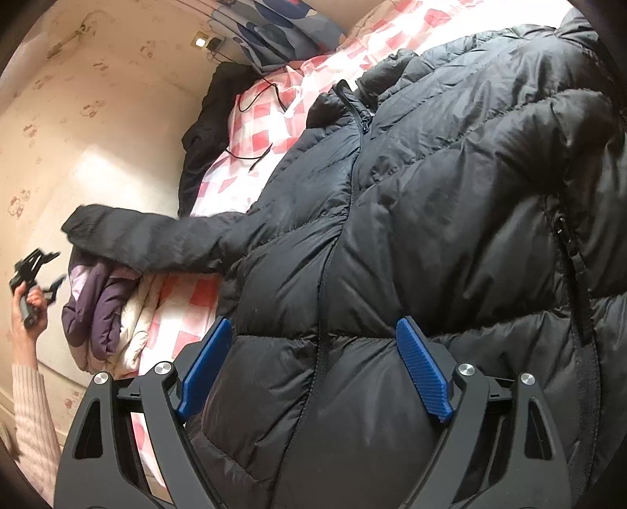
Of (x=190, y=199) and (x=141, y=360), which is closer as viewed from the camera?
(x=141, y=360)

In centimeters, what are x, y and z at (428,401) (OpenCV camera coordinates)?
(4.2, 5.2, 6.8)

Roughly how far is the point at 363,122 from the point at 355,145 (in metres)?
0.048

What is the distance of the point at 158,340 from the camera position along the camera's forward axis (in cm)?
39.7

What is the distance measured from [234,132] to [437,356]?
791 millimetres

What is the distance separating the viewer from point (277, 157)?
51.4 centimetres

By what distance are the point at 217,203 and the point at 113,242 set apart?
324 millimetres

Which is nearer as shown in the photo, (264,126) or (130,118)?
(264,126)

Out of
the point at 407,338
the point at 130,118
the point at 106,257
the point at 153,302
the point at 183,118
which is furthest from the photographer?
the point at 183,118

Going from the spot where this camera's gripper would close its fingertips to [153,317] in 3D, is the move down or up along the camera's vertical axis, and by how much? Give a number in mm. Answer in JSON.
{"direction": "down", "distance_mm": 96}

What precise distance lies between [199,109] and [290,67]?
26.50 inches

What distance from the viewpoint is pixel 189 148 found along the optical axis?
0.712m

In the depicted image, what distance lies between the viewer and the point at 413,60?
0.763 ft

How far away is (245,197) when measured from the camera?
1.851 feet

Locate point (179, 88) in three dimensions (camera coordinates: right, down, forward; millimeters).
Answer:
(-689, -874, 889)

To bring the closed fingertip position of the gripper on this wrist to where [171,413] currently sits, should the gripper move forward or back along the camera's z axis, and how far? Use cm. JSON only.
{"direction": "back", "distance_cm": 8.3}

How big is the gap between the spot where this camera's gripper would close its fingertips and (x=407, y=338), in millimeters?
52

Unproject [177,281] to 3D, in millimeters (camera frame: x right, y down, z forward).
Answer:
(-283, 55, 453)

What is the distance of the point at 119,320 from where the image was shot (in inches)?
14.41

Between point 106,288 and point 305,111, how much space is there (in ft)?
1.888

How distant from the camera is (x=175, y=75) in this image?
809 millimetres

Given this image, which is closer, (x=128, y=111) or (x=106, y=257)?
(x=106, y=257)

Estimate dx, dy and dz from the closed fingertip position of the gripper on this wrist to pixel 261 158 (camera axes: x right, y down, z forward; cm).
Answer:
(-13.7, -29.8, 47.1)

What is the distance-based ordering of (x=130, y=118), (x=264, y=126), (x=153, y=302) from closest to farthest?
(x=153, y=302) → (x=264, y=126) → (x=130, y=118)

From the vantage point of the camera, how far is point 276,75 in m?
0.647

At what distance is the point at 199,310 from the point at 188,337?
57 millimetres

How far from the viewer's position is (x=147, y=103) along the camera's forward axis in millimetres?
781
